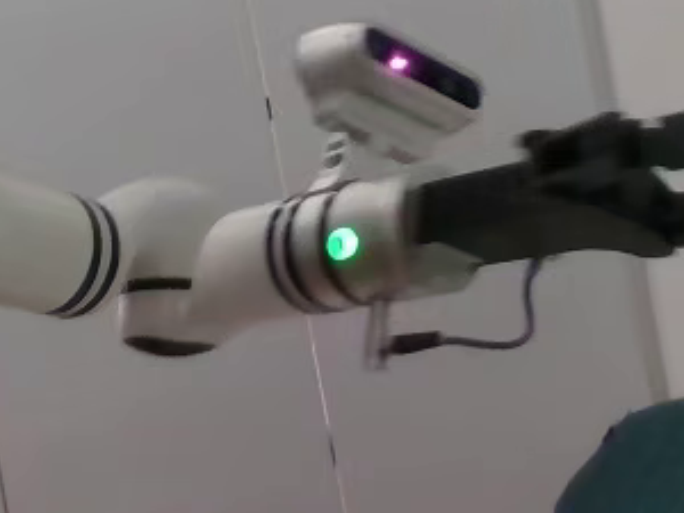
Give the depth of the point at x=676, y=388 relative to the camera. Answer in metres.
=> 1.488
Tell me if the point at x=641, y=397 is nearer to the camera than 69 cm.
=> No
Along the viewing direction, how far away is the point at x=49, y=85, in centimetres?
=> 153.8
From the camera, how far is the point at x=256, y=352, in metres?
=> 1.571
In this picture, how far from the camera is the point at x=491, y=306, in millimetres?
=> 1511
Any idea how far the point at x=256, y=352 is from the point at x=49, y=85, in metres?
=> 0.379
